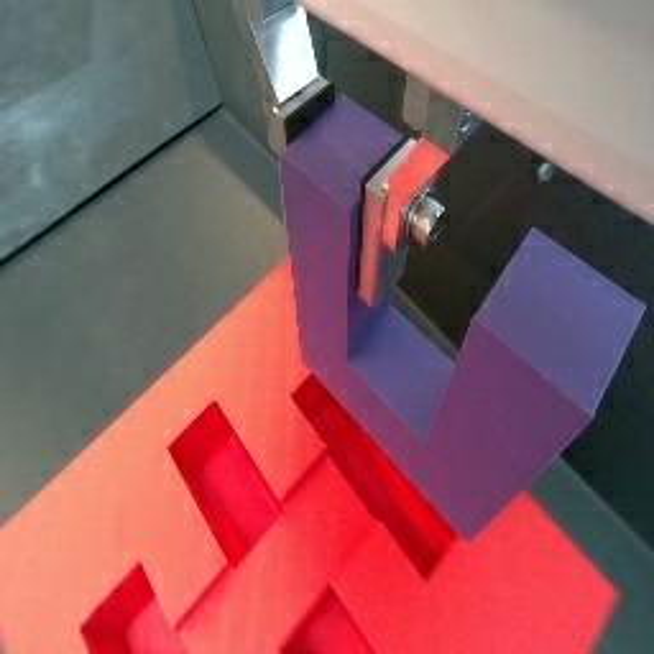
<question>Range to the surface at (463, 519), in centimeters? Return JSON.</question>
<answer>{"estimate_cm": 16.4}</answer>
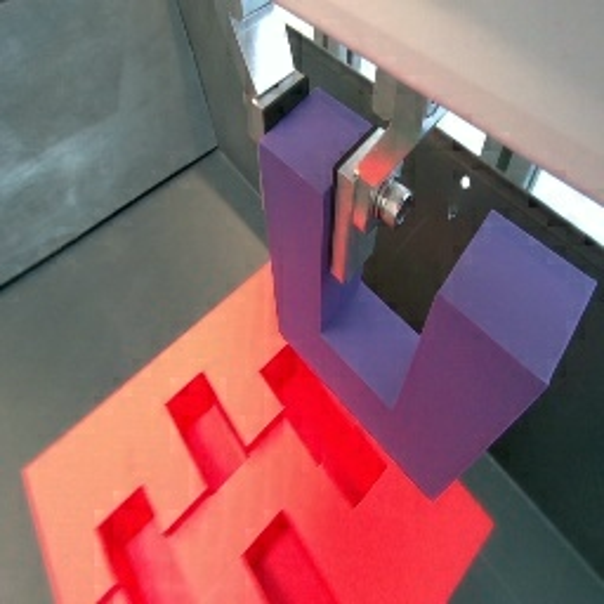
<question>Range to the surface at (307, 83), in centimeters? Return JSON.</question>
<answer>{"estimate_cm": 13.5}</answer>
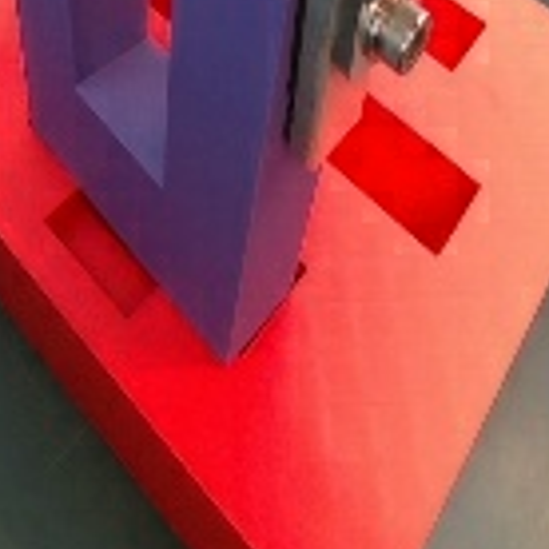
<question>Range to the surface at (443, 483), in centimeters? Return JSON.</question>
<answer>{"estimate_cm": 18.2}</answer>
